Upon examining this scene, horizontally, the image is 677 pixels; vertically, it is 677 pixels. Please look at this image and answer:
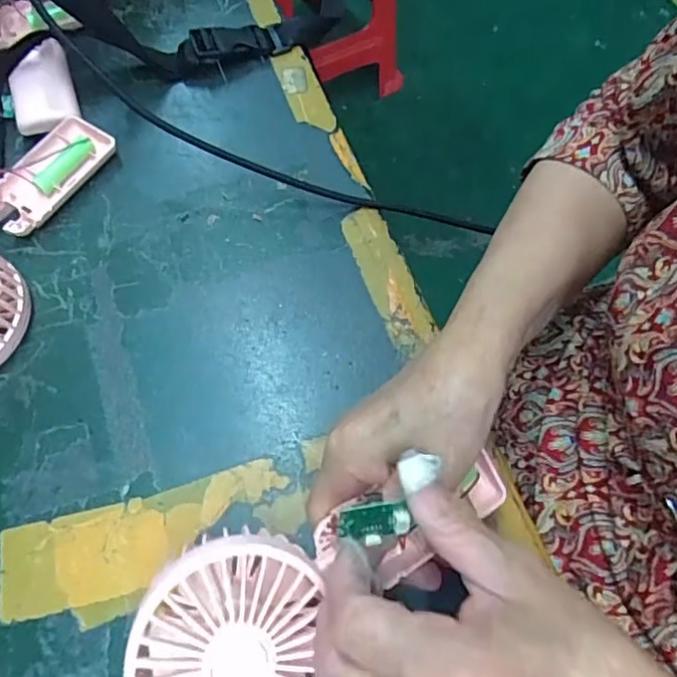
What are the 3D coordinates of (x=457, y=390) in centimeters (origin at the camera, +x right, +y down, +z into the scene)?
(5.2, 2.1, 26.2)

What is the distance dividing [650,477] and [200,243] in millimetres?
286

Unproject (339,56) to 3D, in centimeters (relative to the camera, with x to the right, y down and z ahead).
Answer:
(-0.1, -64.6, 125.1)

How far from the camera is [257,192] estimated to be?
15.58 inches

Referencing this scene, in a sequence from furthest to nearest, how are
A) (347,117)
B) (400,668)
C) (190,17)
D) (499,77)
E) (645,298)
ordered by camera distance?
(499,77), (347,117), (190,17), (645,298), (400,668)

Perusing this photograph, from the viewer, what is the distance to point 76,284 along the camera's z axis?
14.62 inches

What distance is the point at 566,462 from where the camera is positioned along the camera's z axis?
0.34 meters

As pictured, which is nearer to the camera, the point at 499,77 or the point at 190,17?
the point at 190,17

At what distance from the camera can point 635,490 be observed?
296 mm

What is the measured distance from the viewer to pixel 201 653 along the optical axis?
24.6 cm

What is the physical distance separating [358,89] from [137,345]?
1197 mm

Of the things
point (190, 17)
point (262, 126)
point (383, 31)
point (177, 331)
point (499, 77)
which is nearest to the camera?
point (177, 331)

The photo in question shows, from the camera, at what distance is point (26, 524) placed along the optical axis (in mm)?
323

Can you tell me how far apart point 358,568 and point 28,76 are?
0.41m

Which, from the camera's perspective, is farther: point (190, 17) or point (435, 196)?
point (435, 196)

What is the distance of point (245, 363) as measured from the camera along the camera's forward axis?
356mm

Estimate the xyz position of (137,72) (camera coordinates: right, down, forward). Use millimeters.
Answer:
(-159, -209, 428)

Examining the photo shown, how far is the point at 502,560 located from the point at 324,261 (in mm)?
215

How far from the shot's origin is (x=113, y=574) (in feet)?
1.04

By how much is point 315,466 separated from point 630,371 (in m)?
0.17

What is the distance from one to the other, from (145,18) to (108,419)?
1.111 feet

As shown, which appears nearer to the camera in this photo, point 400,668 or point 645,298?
point 400,668

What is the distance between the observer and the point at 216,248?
0.38 meters
